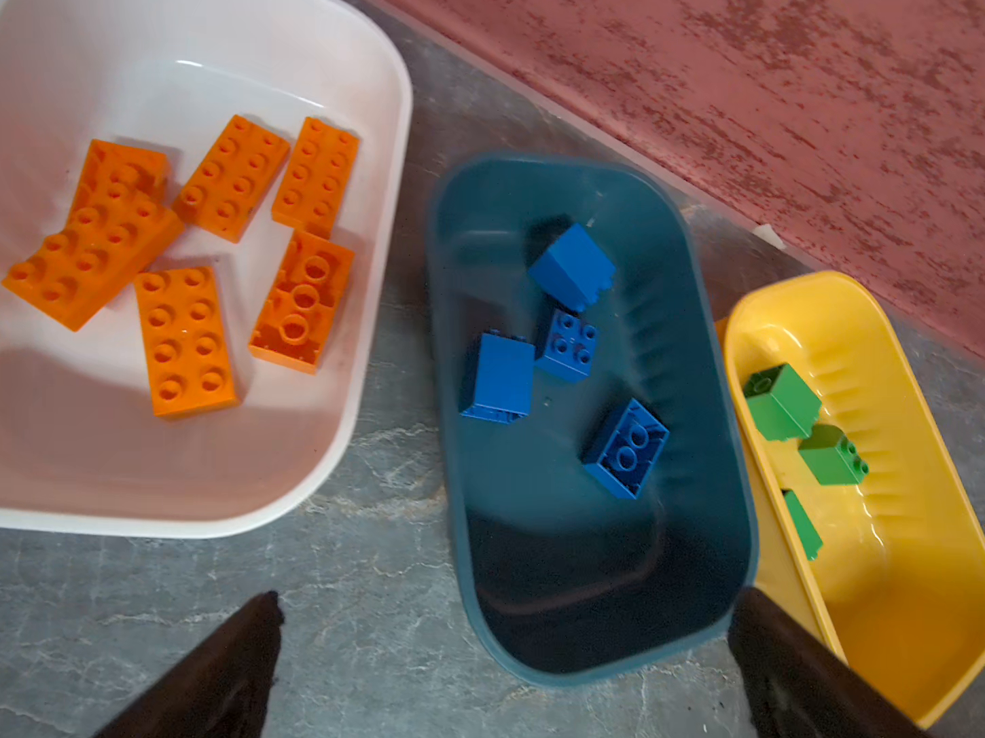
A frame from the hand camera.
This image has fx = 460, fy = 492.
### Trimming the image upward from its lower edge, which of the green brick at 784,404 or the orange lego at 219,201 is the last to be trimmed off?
the orange lego

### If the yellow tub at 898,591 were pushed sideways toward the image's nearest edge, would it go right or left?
right

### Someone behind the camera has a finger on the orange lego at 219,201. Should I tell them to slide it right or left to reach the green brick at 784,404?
right

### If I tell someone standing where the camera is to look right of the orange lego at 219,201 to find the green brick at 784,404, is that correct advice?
yes

